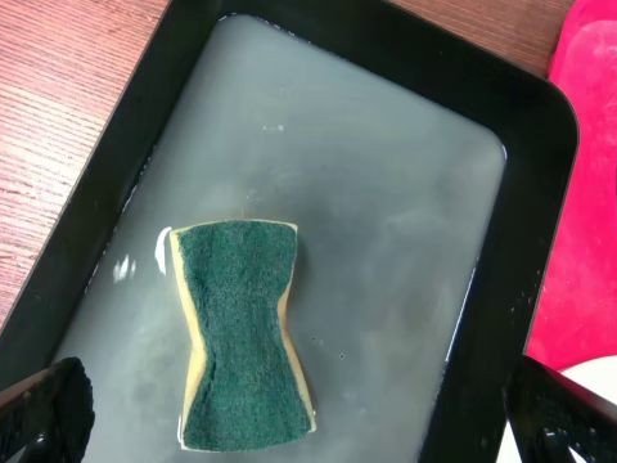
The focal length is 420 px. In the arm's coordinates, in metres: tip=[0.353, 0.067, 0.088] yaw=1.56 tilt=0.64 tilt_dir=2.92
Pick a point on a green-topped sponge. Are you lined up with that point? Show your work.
Green-topped sponge: at (241, 336)
Going straight down, the gripper lands at: (267, 346)
Error right in the image: about -0.011 m
Error up in the image: about 0.004 m
Image right, in the arm's axes = (cos(yaw), sin(yaw)) = (cos(1.56), sin(1.56)) = (0.011, 1.000)
Image up, in the arm's axes = (-sin(yaw), cos(yaw)) = (-1.000, 0.011)
Move = error right * image right + error up * image up = -0.011 * (0.011, 1.000) + 0.004 * (-1.000, 0.011) = (-0.004, -0.011) m
Target = tip + move = (0.353, 0.067) + (-0.004, -0.011) = (0.349, 0.056) m
Length of the move = sqrt((-0.004)^2 + (-0.011)^2) = 0.012 m
Lined up (within 0.02 m)? 0.012 < 0.02, so yes
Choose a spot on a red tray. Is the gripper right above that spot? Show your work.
Red tray: at (594, 77)
Going straight down, the gripper lands at: (267, 346)
Error right in the image: about 0.191 m
Error up in the image: about 0.150 m
Image right, in the arm's axes = (cos(yaw), sin(yaw)) = (cos(1.56), sin(1.56)) = (0.011, 1.000)
Image up, in the arm's axes = (-sin(yaw), cos(yaw)) = (-1.000, 0.011)
Move = error right * image right + error up * image up = 0.191 * (0.011, 1.000) + 0.150 * (-1.000, 0.011) = (-0.148, 0.193) m
Target = tip + move = (0.353, 0.067) + (-0.148, 0.193) = (0.205, 0.260) m
Length of the move = sqrt((-0.148)^2 + 0.193^2) = 0.243 m
Lined up (within 0.02 m)? 0.243 >= 0.02, so no
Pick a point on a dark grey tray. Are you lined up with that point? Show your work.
Dark grey tray: at (530, 232)
Going straight down, the gripper lands at: (267, 346)
Error right in the image: about 0.119 m
Error up in the image: about 0.051 m
Image right, in the arm's axes = (cos(yaw), sin(yaw)) = (cos(1.56), sin(1.56)) = (0.011, 1.000)
Image up, in the arm's axes = (-sin(yaw), cos(yaw)) = (-1.000, 0.011)
Move = error right * image right + error up * image up = 0.119 * (0.011, 1.000) + 0.051 * (-1.000, 0.011) = (-0.050, 0.120) m
Target = tip + move = (0.353, 0.067) + (-0.050, 0.120) = (0.303, 0.187) m
Length of the move = sqrt((-0.050)^2 + 0.120^2) = 0.130 m
Lined up (within 0.02 m)? 0.130 >= 0.02, so no
